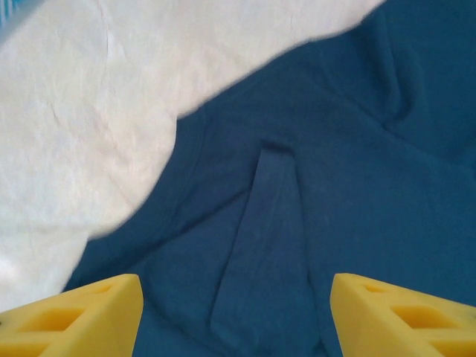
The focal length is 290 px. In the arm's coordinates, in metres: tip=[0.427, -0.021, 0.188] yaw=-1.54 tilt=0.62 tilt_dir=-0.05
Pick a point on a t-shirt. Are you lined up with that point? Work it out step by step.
T-shirt: pixel (357, 193)
Going straight down, the gripper lands at: (224, 250)
Offset right in the image ≈ 0.120 m
Offset up in the image ≈ 0.048 m
Image right, in the arm's axes = (cos(yaw), sin(yaw)) = (cos(-1.54), sin(-1.54)) = (0.031, -1.000)
Image up, in the arm's axes = (-sin(yaw), cos(yaw)) = (1.000, 0.031)
Move = offset right · image right + offset up · image up = 0.120 · (0.031, -1.000) + 0.048 · (1.000, 0.031) = (0.052, -0.119) m
Target = tip + move = (0.427, -0.021) + (0.052, -0.119) = (0.479, -0.140) m
Length of the move = √(0.052² + (-0.119)²) = 0.130 m
Lined up (within 0.02 m)? 0.130 ≥ 0.02, so no
